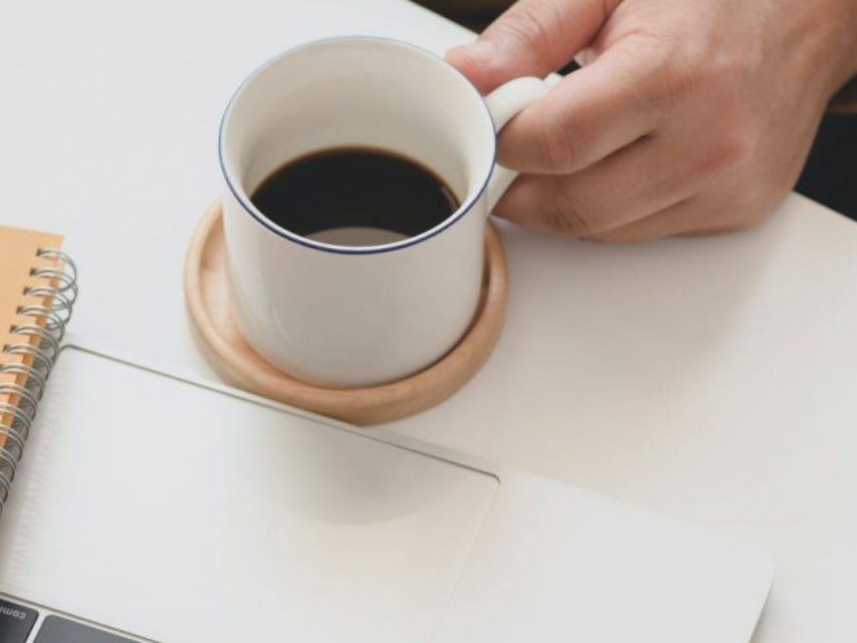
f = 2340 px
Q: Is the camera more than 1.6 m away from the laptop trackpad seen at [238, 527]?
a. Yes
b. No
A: b
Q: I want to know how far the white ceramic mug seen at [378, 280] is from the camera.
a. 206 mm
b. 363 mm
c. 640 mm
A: c
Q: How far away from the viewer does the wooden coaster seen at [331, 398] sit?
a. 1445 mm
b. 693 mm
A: b
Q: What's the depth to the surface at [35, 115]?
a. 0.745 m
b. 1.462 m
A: a
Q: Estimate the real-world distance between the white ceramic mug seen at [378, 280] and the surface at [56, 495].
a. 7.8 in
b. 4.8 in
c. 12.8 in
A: b
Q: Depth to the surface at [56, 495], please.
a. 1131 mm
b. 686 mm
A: b
